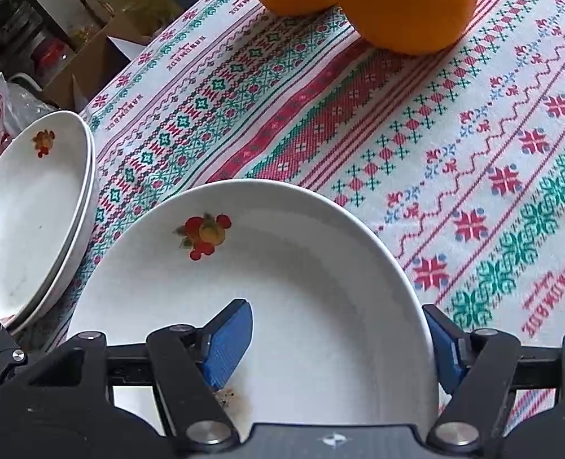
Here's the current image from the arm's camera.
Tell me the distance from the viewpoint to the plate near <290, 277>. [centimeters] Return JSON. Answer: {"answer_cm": 15.8}
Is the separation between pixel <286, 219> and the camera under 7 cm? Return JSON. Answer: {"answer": false}
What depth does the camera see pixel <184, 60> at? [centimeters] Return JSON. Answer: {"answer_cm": 31.6}
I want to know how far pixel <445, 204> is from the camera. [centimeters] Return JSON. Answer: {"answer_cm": 18.2}
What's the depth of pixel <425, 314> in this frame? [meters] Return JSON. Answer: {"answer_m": 0.120}
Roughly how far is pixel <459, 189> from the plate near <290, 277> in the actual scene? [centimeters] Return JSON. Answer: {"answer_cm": 8.9}
